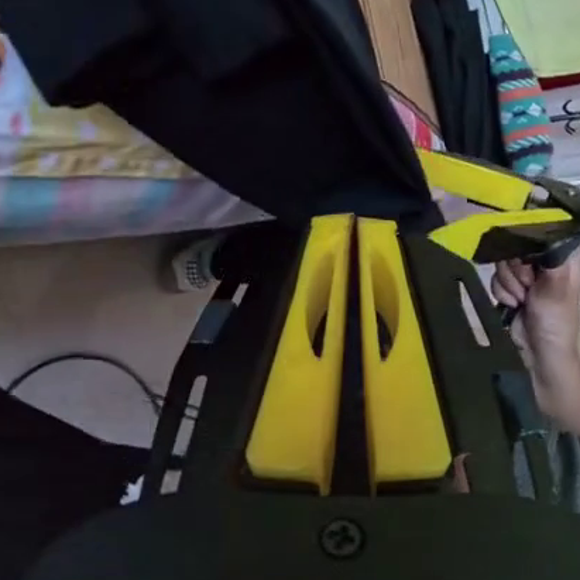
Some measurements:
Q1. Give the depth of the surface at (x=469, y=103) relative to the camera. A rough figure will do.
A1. 23 inches

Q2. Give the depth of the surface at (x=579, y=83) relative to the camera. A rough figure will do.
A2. 61 inches

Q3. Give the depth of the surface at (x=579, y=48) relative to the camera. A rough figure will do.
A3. 53 inches

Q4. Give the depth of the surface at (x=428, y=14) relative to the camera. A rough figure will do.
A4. 20 inches

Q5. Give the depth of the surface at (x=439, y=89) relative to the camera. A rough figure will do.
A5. 21 inches

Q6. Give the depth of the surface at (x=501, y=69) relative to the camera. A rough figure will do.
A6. 26 inches

